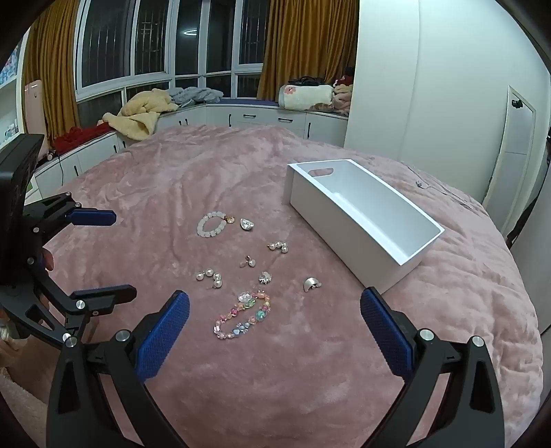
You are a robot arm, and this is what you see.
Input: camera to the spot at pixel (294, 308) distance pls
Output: The distance between the lens and the spot at pixel (294, 308) is 0.286 metres.
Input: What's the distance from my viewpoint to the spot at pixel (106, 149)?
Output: The spot at pixel (106, 149) has a depth from the camera of 1.043 metres.
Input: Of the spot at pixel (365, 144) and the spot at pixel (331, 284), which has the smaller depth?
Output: Depth-wise, of the spot at pixel (365, 144) and the spot at pixel (331, 284), the nearer is the spot at pixel (331, 284).
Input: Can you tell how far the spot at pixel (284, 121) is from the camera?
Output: The z-distance from the camera to the spot at pixel (284, 121) is 1.670 metres.
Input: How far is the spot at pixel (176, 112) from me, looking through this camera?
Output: Measured from the camera, the spot at pixel (176, 112) is 1.529 metres away.
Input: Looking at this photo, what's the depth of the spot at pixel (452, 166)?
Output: The spot at pixel (452, 166) has a depth from the camera of 1.048 metres.
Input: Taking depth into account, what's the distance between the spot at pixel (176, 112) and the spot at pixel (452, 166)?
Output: The real-world distance between the spot at pixel (176, 112) and the spot at pixel (452, 166) is approximately 2.263 metres.
